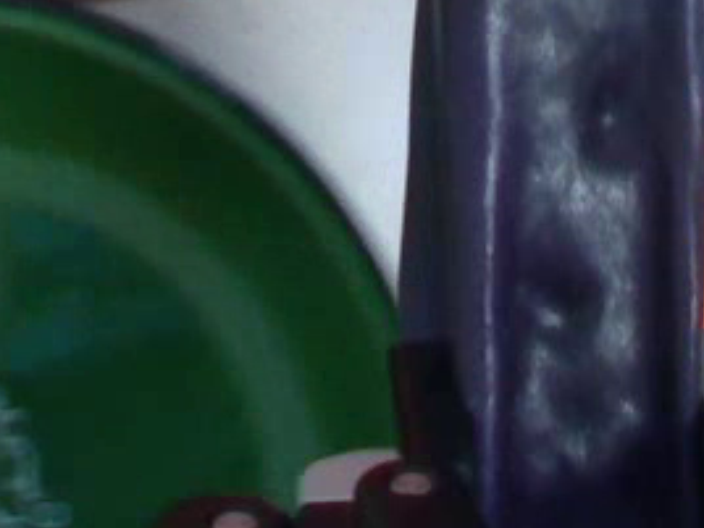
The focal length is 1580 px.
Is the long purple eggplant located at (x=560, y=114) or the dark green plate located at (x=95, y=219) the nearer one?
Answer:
The long purple eggplant.
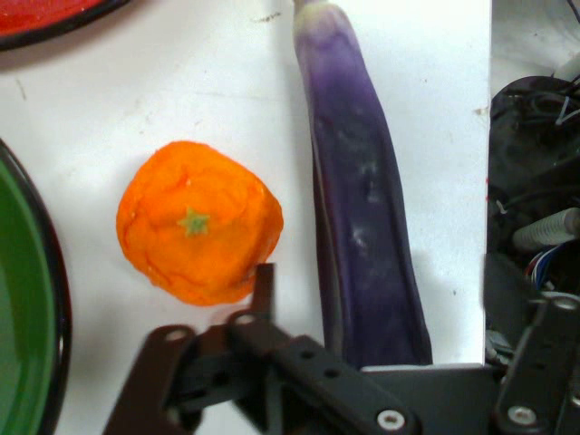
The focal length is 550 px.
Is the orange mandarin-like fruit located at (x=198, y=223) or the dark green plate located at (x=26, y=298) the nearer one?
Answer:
The orange mandarin-like fruit.
